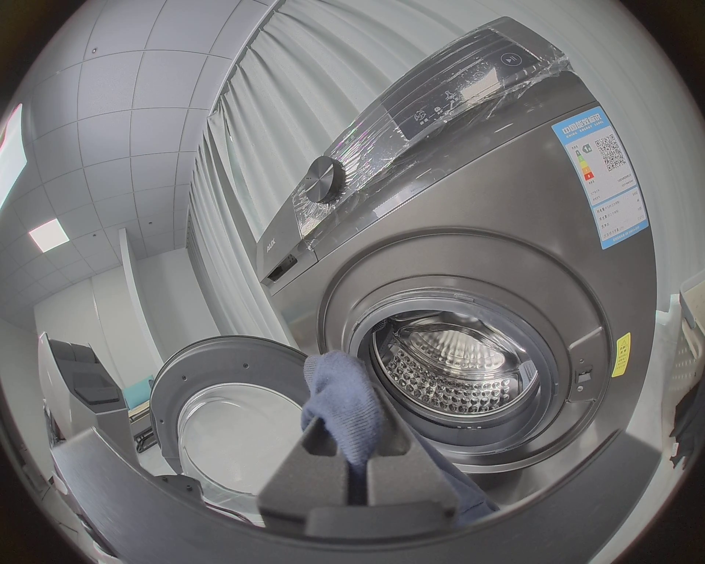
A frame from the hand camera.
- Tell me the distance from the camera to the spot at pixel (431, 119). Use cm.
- ~13.1 cm
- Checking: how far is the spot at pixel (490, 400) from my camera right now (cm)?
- ~37.9 cm
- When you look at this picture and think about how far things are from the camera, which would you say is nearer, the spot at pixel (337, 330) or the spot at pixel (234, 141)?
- the spot at pixel (337, 330)
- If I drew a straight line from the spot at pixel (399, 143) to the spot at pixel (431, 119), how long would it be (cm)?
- ~3.8 cm
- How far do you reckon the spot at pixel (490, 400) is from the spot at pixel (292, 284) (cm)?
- ~56.1 cm
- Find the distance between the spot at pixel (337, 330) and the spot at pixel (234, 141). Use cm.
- ~183.3 cm
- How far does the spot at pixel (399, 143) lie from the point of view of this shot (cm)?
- ~15.7 cm
